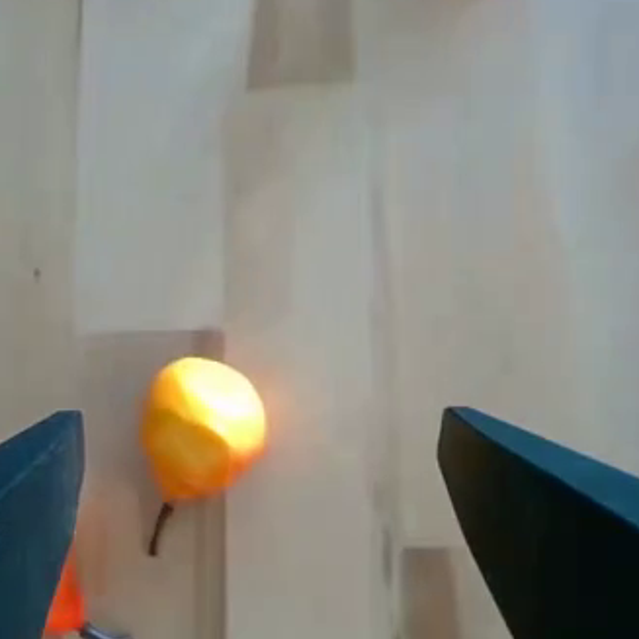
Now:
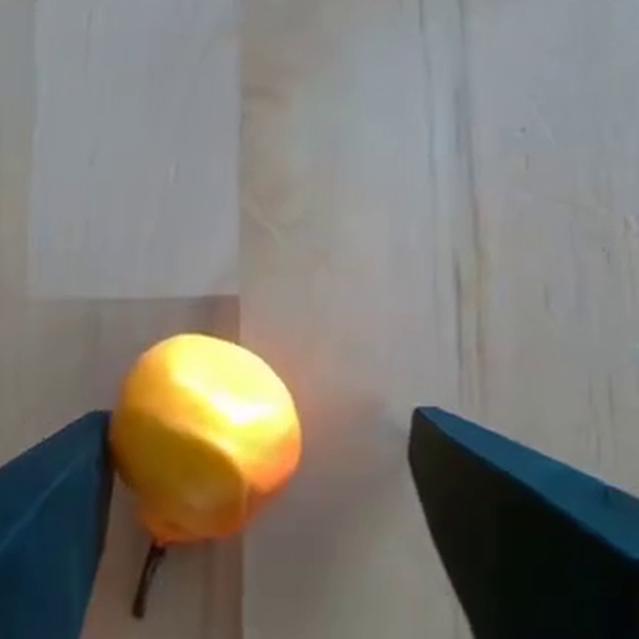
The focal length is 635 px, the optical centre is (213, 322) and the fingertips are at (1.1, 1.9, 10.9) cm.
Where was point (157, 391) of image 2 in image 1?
[171, 396]
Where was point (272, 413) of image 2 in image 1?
[248, 409]
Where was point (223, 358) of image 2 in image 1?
[216, 373]
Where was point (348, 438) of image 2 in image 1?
[301, 425]
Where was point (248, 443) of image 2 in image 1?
[232, 430]
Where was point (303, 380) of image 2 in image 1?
[269, 386]
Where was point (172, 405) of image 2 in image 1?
[182, 405]
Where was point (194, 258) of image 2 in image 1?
[192, 304]
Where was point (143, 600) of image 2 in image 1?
[157, 543]
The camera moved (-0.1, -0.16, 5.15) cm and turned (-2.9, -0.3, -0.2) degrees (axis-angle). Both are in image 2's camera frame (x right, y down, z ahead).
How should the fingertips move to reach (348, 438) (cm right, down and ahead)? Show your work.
In image 1: (301, 425)
Lens distortion: small
Corrected for the turn = (301, 425) rotated by (2.9, 0.3, 0.2) degrees = (303, 393)
Parallax in x = 303 - 348 = -45 px
Pixels from centre = 303 - 213 = 90 px
Depth = (focal length * move right - pixels from centre * move ahead) / parallax = (635 * (-0.1) - 90 * 5.15) / (-45) = (-63.5 - 463.5) / (-45) = -527 / (-45) = 11.7 cm
Right of the camera = (x - centre x) * depth / focal length = (348 - 213) * 11.7 / 635 = 2.5 cm
Down from the camera = (y - centre y) * depth / focal length = (438 - 322) * 11.7 / 635 = 2.1 cm
From the fingertips = (right, down, depth) - fingertips = (2.5, 2.1, 11.7) - (1.1, 1.9, 10.9) = (1.4, 0.2, 0.8) cm
Would the fingertips close on that exact spot? maybe
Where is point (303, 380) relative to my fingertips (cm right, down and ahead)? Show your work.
In image 1: (269, 386)
Lens distortion: small
Corrected for the turn = (269, 386) rotated by (2.9, 0.3, 0.2) degrees = (272, 354)
Parallax in x = 272 - 303 = -31 px
Pixels from centre = 272 - 213 = 59 px
Depth = (focal length * move right - pixels from centre * move ahead) / parallax = (635 * (-0.1) - 59 * 5.15) / (-31) = (-63.5 - 303.85) / (-31) = -367.35 / (-31) = 11.9 cm
Right of the camera = (x - centre x) * depth / focal length = (303 - 213) * 11.9 / 635 = 1.7 cm
Down from the camera = (y - centre y) * depth / focal length = (380 - 322) * 11.9 / 635 = 1.1 cm
From the fingertips = (right, down, depth) - fingertips = (1.7, 1.1, 11.9) - (1.1, 1.9, 10.9) = (0.6, -0.8, 1.0) cm
Would the fingertips close on that exact spot? maybe
